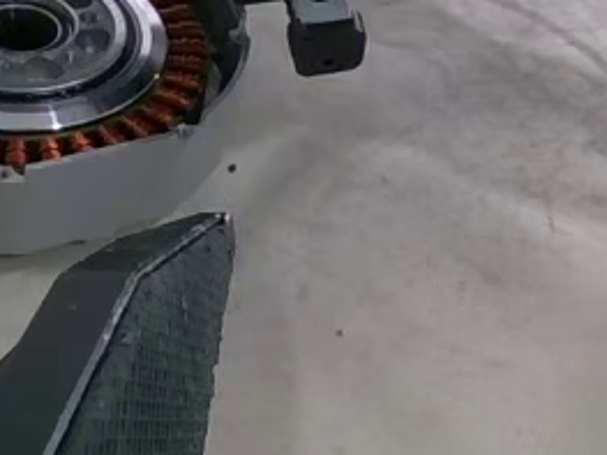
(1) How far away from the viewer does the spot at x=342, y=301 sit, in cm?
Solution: 19.6 centimeters
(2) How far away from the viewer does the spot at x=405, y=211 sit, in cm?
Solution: 21.7 centimeters
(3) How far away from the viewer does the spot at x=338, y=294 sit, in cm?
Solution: 19.6 centimeters
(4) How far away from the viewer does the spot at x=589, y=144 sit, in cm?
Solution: 25.2 centimeters
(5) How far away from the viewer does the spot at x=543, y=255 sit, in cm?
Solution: 21.8 centimeters
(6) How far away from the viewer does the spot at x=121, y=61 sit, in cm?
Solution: 19.6 centimeters
